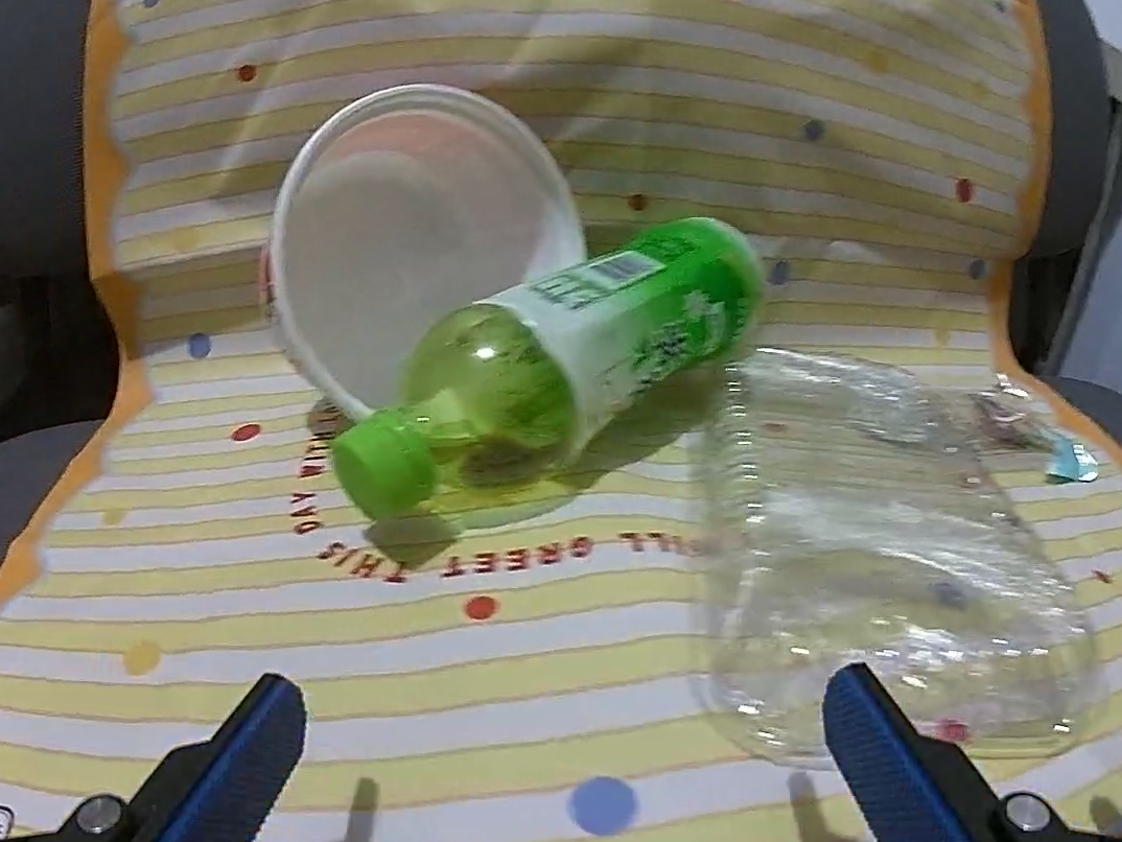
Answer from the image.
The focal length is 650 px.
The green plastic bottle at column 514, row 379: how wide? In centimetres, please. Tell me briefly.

In reality, the green plastic bottle at column 514, row 379 is 6.0cm wide.

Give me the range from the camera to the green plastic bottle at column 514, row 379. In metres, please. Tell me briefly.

Measured from the camera, the green plastic bottle at column 514, row 379 is 0.201m away.

